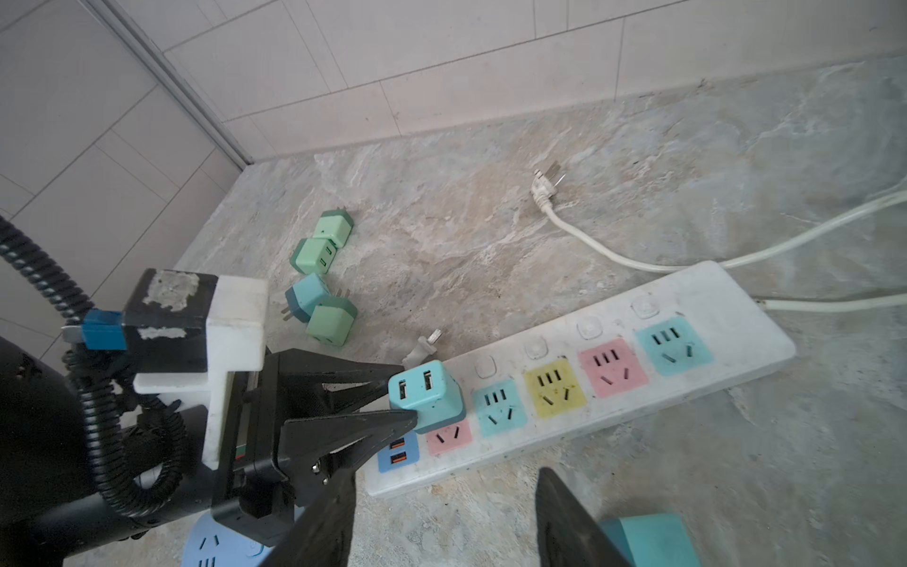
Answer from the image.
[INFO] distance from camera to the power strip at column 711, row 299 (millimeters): 229
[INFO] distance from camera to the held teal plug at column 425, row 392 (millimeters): 205
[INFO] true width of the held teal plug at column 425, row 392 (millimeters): 41
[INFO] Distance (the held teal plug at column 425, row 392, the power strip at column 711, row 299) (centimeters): 21.5
